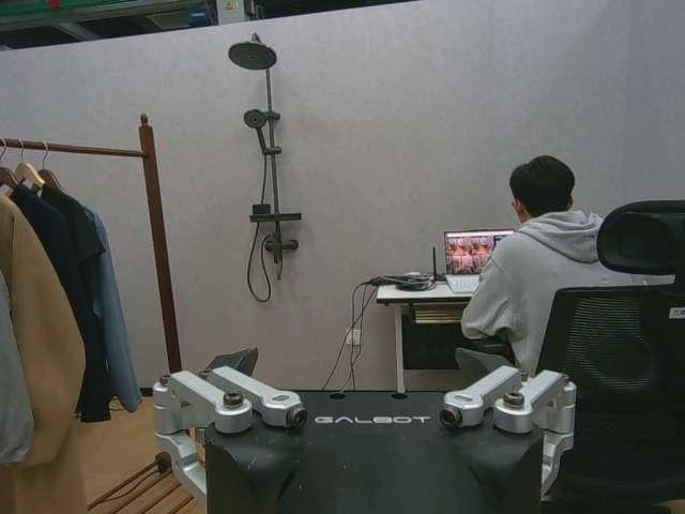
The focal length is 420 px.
> Nearer to camera: the garment at (117, 320), or the clothes rack at (162, 258)?
the garment
> How much more distant from the viewpoint is pixel (563, 127) than pixel (591, 483)?
about 1.00 m
> Which is the far one, pixel (595, 201) or pixel (585, 471)?
pixel (595, 201)
> camera to pixel (231, 175) distance pls
about 2.42 m
> Need depth of pixel (136, 416) from the camera.
about 2.43 m
> Pixel (578, 242) is how far from the camera?
about 1.20 m
> Estimate the true distance between pixel (136, 416) and the clothes rack at (162, 258).
about 1.29 m
